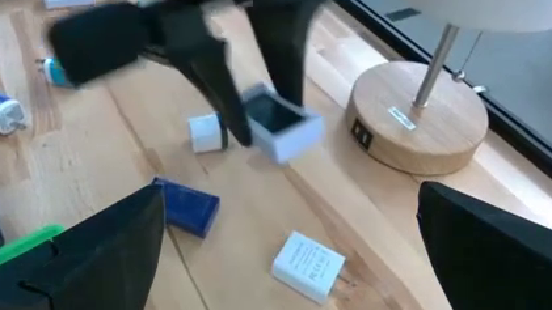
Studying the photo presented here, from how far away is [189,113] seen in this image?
1.475 feet

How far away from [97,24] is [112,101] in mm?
292

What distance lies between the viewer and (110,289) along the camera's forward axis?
76 mm

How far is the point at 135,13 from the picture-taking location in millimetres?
186

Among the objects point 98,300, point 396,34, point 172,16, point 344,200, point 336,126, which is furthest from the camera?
point 396,34

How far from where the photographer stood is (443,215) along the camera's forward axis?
0.097m

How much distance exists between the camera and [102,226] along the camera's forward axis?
0.080 metres

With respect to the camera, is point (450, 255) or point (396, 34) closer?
point (450, 255)

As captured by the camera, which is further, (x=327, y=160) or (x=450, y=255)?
(x=327, y=160)

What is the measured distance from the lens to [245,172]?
407 mm

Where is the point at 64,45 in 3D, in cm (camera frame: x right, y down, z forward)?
(-8.6, -4.5, 16.9)

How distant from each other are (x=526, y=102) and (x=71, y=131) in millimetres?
2055

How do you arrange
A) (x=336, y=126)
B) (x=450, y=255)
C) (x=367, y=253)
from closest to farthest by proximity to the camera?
(x=450, y=255) < (x=367, y=253) < (x=336, y=126)

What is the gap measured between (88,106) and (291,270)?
10.81 inches

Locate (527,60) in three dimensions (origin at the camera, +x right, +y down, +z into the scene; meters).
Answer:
(1.277, -0.481, 2.185)

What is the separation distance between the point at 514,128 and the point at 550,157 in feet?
0.144

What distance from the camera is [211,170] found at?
0.404 metres

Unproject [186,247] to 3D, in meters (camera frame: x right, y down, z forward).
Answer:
(-0.073, 0.076, 0.351)

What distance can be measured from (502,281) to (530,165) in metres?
0.433

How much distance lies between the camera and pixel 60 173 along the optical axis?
1.259 ft

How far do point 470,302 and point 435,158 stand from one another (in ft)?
1.102

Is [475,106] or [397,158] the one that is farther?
[475,106]

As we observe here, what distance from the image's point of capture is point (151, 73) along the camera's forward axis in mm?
484
